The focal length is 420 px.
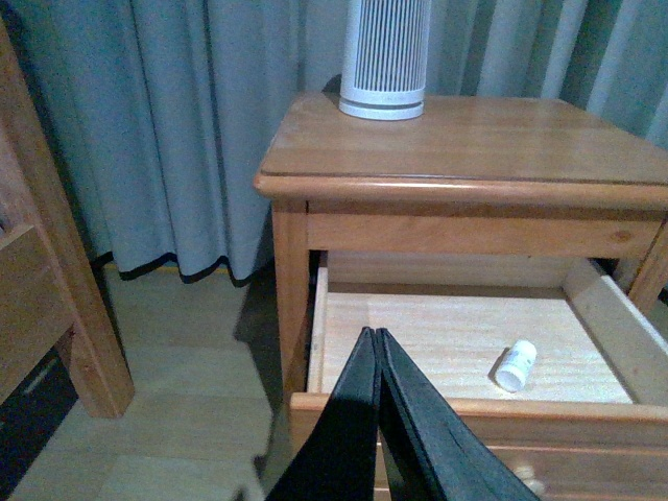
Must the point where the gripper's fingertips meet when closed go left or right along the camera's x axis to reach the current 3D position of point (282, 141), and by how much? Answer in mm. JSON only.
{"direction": "left", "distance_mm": 68}

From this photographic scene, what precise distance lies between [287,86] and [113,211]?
43.9cm

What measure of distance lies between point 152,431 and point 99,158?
1.673ft

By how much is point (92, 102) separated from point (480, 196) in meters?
0.698

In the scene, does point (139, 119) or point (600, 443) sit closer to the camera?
point (600, 443)

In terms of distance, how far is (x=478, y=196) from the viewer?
0.403 m

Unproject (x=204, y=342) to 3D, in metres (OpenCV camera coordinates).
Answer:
(-0.261, 0.174, 0.837)

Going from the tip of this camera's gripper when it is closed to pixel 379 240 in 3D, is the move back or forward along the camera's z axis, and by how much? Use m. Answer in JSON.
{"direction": "forward", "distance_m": 0.344}

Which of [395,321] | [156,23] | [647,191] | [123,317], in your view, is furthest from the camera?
[123,317]

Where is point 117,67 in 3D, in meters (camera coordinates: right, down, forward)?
(-0.393, -0.344, 0.751)

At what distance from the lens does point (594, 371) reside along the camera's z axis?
45.8 centimetres

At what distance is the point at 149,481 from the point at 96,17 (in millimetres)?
742

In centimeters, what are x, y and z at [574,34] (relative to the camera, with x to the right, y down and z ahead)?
(40.7, -37.4, 69.7)

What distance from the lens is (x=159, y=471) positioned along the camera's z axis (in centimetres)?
61.1

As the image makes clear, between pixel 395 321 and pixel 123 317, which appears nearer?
pixel 395 321

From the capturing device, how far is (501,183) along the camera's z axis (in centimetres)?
40.2

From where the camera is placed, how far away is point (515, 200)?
1.330 ft

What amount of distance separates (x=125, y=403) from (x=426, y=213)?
1.953ft

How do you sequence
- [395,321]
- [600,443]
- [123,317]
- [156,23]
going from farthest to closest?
[123,317] > [156,23] > [395,321] > [600,443]

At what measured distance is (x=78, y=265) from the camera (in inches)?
21.90

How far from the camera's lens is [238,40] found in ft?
2.328

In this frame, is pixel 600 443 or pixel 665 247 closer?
pixel 600 443

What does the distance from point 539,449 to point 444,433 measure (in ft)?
1.004

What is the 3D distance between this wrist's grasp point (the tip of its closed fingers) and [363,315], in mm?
424

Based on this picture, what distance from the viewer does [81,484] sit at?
0.589m

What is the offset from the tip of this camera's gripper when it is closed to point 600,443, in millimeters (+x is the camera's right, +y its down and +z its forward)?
(190, 118, 206)

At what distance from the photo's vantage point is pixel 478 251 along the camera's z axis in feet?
1.474
